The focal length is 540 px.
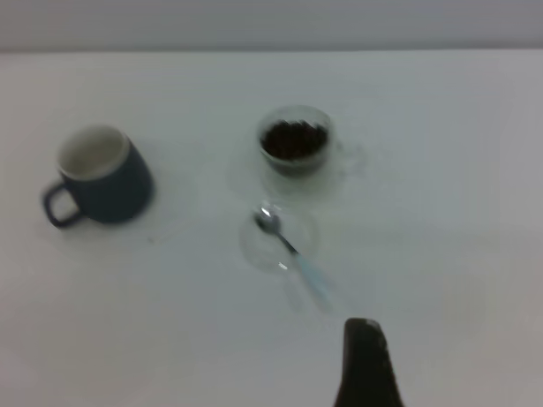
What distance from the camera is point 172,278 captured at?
56.9 cm

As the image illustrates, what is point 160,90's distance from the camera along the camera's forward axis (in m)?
0.733

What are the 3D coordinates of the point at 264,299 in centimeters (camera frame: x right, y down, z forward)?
(-0.7, 9.8, 54.5)

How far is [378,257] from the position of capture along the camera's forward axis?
560 millimetres

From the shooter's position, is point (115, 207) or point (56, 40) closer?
point (115, 207)

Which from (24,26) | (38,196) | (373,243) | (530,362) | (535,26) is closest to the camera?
(530,362)

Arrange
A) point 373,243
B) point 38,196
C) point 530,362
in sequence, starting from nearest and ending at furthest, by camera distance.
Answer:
1. point 530,362
2. point 373,243
3. point 38,196

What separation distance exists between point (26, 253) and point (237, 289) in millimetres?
246

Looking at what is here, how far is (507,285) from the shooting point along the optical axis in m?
0.529

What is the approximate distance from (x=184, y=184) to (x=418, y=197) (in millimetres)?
270

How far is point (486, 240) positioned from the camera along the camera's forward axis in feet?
1.833

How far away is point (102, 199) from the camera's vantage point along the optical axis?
592 mm

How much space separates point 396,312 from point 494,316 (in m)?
0.090

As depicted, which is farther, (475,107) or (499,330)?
(475,107)

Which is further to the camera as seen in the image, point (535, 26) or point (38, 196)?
point (535, 26)

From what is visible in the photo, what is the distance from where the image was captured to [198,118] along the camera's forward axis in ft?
2.286

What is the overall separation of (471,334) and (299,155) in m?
0.251

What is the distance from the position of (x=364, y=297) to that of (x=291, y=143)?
0.186 meters

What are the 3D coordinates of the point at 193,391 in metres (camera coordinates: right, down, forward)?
(-0.072, 0.176, 0.502)

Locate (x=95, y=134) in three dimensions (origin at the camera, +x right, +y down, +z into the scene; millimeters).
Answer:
(-194, -76, 597)

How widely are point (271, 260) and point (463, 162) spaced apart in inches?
9.80

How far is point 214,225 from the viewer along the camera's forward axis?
60.2cm

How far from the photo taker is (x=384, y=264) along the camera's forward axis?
55.4cm
